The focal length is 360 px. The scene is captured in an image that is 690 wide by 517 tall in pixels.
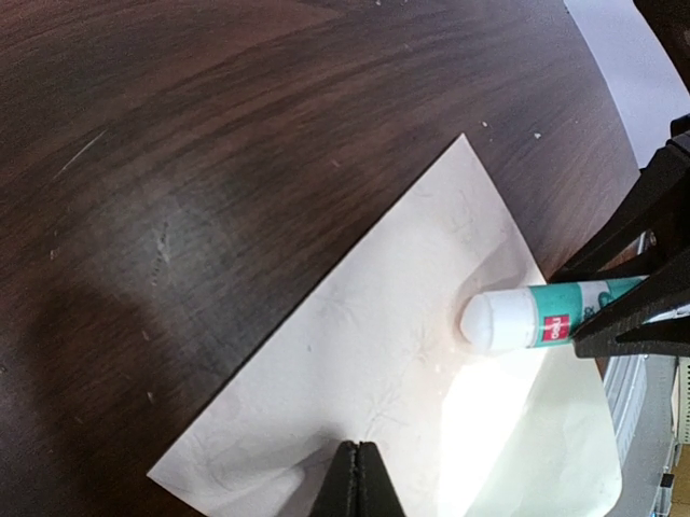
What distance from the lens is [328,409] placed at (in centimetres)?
9.5

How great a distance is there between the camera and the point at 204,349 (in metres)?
0.079

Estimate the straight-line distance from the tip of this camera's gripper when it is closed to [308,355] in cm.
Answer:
3.3

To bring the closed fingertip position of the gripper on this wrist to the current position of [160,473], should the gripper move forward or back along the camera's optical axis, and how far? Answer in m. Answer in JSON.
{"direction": "back", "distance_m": 0.025}

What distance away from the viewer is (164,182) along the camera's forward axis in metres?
0.078

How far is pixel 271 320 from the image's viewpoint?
0.089 meters

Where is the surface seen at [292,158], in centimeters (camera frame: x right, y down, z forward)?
(-1.7, -3.1, 9.8)

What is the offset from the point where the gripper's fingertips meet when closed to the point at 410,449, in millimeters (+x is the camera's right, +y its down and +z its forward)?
(17, 6, 16)

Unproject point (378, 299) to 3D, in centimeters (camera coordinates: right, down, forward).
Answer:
(0.7, 0.9, 10.8)

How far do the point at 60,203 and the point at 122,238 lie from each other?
0.059 ft

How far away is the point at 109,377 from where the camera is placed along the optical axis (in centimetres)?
6.6

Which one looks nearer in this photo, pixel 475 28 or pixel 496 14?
pixel 475 28

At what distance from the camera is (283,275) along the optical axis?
0.093 m

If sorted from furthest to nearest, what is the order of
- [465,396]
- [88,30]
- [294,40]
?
1. [465,396]
2. [294,40]
3. [88,30]

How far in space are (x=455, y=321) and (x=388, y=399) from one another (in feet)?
0.129

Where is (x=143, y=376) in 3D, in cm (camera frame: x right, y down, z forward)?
(-4.7, 2.4, 7.0)

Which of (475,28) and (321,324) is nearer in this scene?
(321,324)

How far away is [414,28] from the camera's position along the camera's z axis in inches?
5.52

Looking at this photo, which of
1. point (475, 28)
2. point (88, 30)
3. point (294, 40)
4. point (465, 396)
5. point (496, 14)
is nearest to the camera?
point (88, 30)

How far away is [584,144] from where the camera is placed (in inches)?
9.88

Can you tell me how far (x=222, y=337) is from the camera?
8.2 cm

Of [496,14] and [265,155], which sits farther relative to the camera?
[496,14]

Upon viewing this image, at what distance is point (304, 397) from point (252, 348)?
0.020 metres

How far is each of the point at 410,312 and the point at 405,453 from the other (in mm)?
47

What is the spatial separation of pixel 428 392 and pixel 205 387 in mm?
72

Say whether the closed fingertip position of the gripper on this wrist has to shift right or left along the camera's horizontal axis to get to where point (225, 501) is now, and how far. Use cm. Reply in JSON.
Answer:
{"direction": "left", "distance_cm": 3.4}
